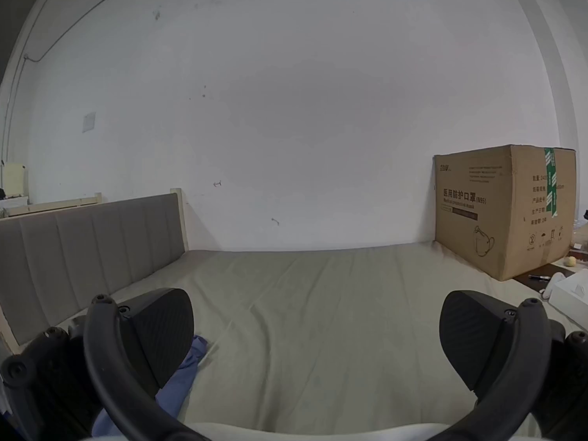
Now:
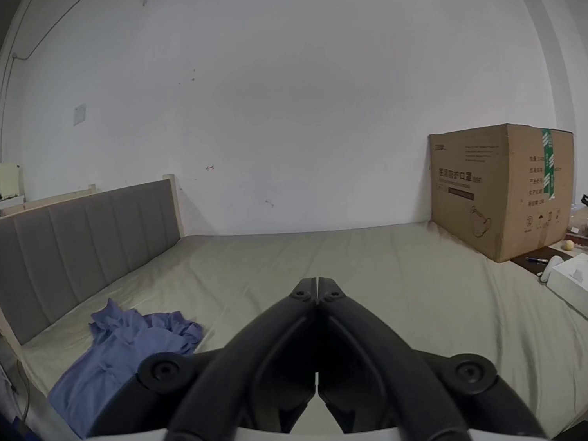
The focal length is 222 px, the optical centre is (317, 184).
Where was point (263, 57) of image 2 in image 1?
[272, 77]
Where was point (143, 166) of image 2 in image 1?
[151, 178]
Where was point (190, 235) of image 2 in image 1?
[195, 250]
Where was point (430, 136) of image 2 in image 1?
[435, 157]
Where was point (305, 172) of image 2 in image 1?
[312, 191]
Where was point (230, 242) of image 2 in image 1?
[235, 258]
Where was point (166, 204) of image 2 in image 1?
[173, 217]
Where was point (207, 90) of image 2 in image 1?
[217, 107]
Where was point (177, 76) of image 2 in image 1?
[187, 91]
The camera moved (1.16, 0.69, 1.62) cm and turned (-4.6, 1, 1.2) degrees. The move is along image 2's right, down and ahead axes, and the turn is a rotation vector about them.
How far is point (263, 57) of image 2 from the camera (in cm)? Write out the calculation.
In image 1: (272, 77)
Lens distortion: too large to triangulate
Estimated depth ~ 110.4 cm
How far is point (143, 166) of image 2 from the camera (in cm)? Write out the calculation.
In image 1: (151, 178)
Lens distortion: too large to triangulate
Estimated depth ~ 117.5 cm
